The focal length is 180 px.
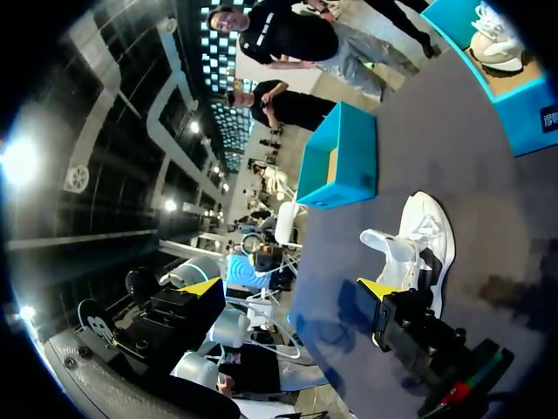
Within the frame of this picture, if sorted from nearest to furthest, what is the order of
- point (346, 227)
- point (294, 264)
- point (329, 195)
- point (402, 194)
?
point (402, 194) → point (329, 195) → point (346, 227) → point (294, 264)

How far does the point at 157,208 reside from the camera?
4916mm

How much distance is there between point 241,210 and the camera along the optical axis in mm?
6551

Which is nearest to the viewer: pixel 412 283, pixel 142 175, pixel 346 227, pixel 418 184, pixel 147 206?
pixel 412 283

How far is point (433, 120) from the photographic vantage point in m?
0.286

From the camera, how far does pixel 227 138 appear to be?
263.68 inches

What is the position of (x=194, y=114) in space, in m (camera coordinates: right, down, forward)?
(-3.662, -3.804, 5.559)

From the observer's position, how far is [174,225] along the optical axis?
5984mm

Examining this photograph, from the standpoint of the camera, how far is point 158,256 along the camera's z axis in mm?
5069

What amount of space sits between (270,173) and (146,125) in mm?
3975

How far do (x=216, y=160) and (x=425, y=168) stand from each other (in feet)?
24.807

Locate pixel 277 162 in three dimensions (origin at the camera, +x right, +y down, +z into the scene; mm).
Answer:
(-463, -1812, 6250)

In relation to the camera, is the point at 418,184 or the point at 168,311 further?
the point at 418,184

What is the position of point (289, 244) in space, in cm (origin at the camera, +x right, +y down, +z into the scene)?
(-1.9, 30.0, 181.0)

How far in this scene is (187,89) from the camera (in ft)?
14.366

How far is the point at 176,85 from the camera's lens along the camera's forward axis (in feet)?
12.515

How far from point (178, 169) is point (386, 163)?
688.6 cm

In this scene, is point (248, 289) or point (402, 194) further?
point (248, 289)

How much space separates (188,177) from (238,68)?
4.391 metres

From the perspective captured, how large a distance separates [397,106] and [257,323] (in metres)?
5.039

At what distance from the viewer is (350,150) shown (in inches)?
18.90

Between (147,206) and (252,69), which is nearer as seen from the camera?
(252,69)

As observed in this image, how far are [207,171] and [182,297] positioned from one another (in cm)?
766.7
